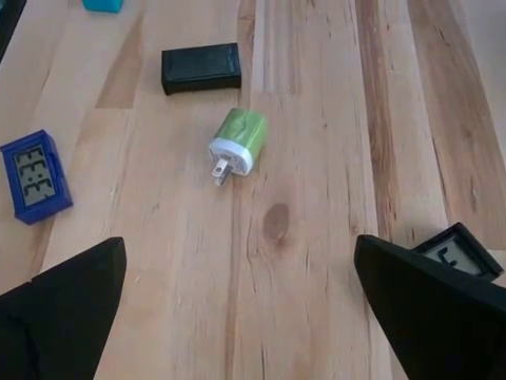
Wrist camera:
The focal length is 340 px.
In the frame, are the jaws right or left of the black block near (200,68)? right
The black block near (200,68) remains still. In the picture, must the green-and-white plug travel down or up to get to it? up
